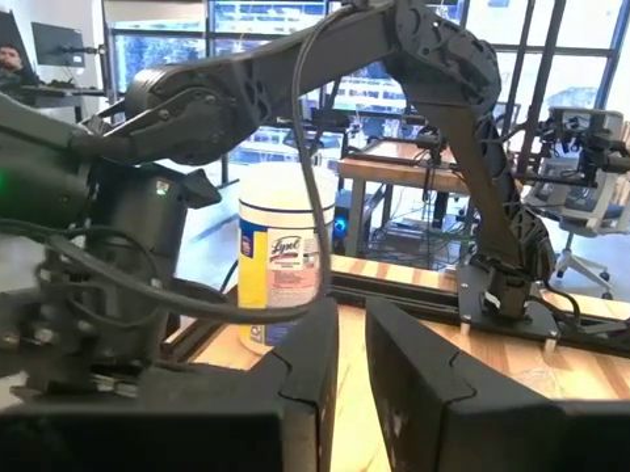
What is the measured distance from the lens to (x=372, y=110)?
394.2 centimetres

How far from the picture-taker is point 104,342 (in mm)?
217

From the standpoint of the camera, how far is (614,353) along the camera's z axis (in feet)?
1.772

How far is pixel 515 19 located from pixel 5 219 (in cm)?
465.9

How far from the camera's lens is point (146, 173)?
252 millimetres

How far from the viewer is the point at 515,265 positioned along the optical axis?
541 millimetres

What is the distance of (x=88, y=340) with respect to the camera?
0.700 feet

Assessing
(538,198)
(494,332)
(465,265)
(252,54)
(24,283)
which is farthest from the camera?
(538,198)

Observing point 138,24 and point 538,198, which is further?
point 138,24

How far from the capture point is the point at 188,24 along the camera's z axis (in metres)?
4.878

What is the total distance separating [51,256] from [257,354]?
0.317 metres

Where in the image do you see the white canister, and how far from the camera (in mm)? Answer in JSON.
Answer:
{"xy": [285, 249], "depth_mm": 449}

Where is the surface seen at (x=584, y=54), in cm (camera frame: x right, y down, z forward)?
(259.4, -174.8, 405.3)

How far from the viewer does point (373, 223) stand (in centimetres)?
300.8

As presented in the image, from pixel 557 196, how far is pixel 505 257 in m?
2.510

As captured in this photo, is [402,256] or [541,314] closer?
[541,314]

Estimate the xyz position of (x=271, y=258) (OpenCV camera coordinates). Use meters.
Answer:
(-0.047, 0.025, 0.453)

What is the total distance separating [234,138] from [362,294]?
0.414 metres
